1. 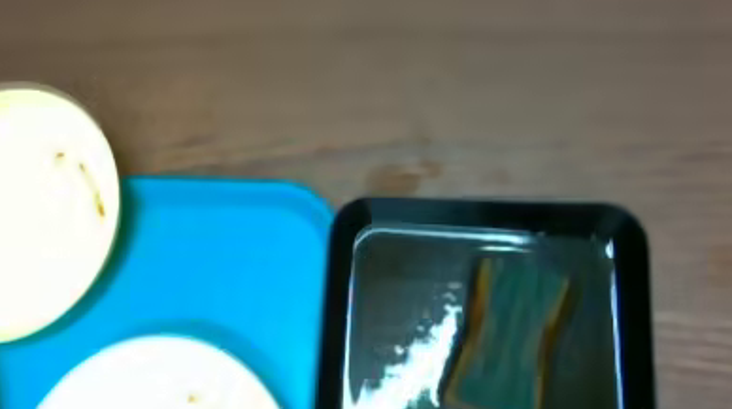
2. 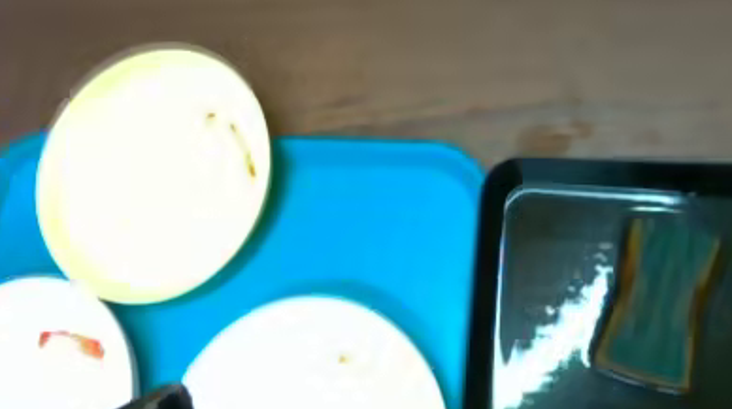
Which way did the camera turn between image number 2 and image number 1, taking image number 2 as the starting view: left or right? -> right
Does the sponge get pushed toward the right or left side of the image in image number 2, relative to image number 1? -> right
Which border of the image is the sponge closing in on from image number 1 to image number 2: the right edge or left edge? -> right edge
